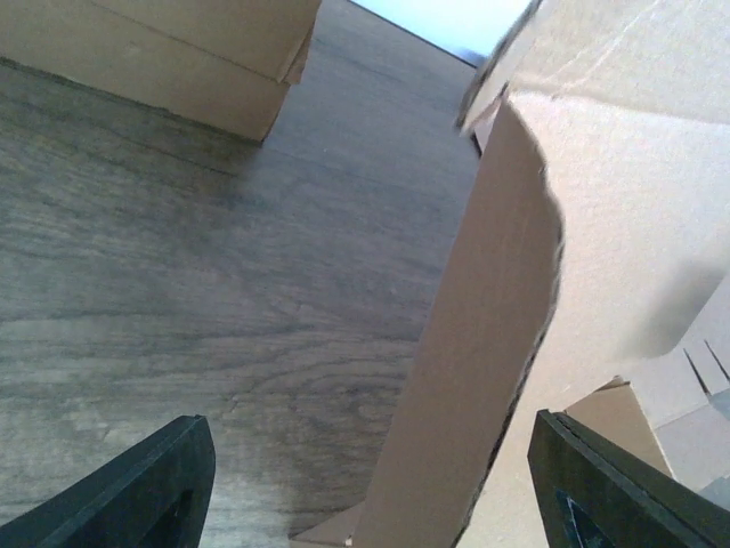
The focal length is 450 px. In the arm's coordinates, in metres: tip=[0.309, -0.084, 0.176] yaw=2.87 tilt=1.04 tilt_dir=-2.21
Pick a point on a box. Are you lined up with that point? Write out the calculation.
Box: pixel (143, 51)
Going straight down, the gripper lands at: (204, 487)
Error right in the picture: about -0.081 m
Error up in the picture: about 0.218 m
Picture right, in the arm's axes = (cos(yaw), sin(yaw)) = (cos(2.87), sin(2.87)) = (-0.963, 0.268)
Picture up, in the arm's axes = (-sin(yaw), cos(yaw)) = (-0.268, -0.963)
Move = error right * picture right + error up * picture up = -0.081 * (-0.963, 0.268) + 0.218 * (-0.268, -0.963) = (0.020, -0.232) m
Goal = tip + move = (0.309, -0.084) + (0.020, -0.232) = (0.329, -0.316) m
Length of the move = sqrt(0.020^2 + (-0.232)^2) = 0.233 m
Lined up (within 0.02 m)? 0.233 >= 0.02, so no
